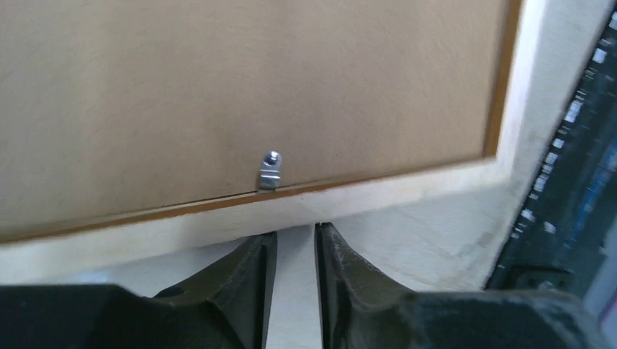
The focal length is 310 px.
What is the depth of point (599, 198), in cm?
24.0
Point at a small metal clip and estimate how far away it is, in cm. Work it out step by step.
Position in the image: (273, 159)
Opposite edges: (268, 189), (272, 150)
Size in the image = √((272 - 268)² + (189 - 150)²) = 39 px
Physical size ≈ 1.7 cm
Depth = focal length × physical size / size in the image = 310 × 1.7 / 39 = 13.5 cm
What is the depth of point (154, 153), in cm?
11.8
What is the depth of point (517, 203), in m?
0.216
